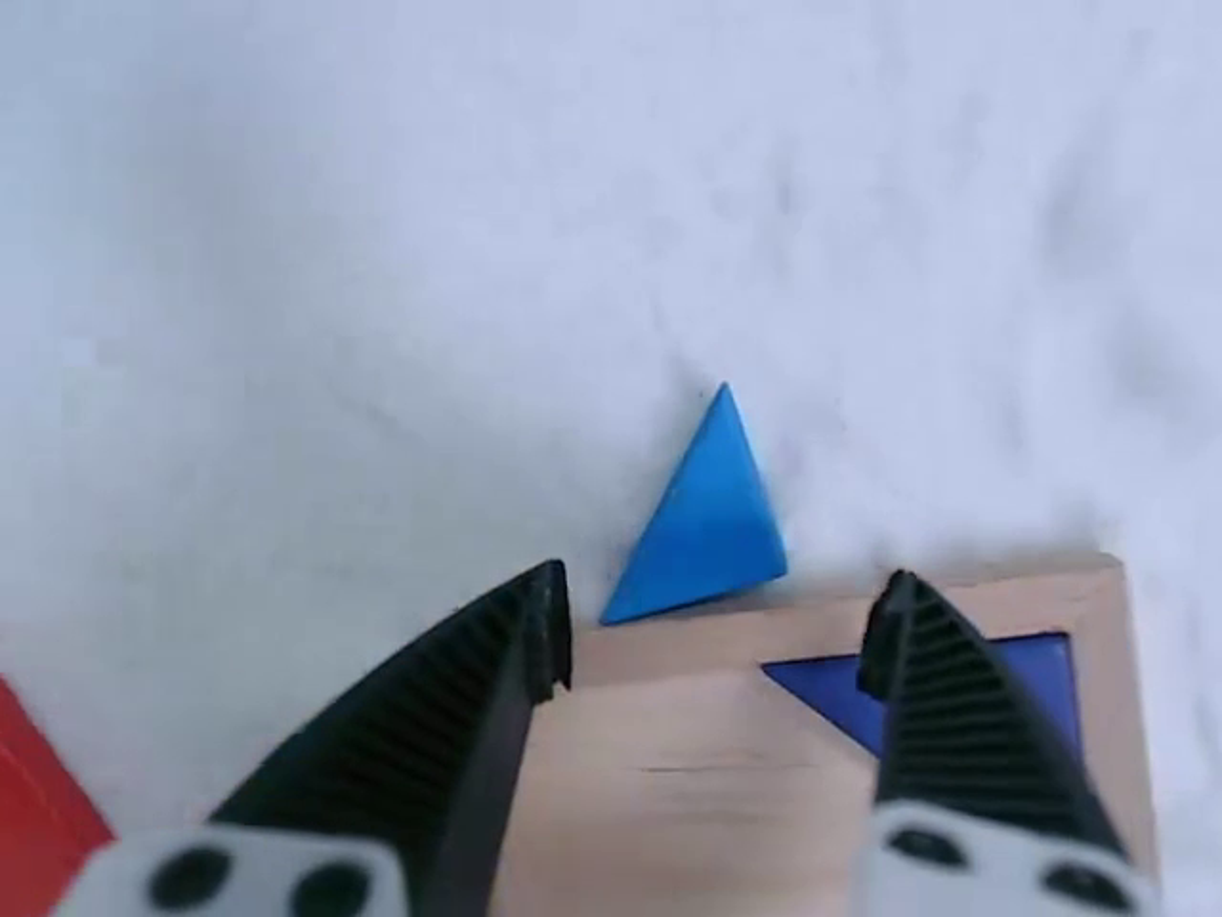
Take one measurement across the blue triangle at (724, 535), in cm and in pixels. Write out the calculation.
Physical size ≈ 2.3 cm
Edges: (661, 502), (786, 568)
Apparent size = √((786 - 661)² + (568 - 502)²) = 141 px
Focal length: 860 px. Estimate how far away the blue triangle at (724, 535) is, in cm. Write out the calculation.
Distance = focal length · physical size / apparent size = 860 · 2.3 / 141 = 14.0 cm
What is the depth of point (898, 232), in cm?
13.9
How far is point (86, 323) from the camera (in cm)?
17.1
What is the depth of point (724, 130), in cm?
14.3
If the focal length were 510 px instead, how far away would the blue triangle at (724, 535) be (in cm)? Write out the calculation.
Distance = focal length · physical size / apparent size = 510 · 2.3 / 141 = 8.3 cm
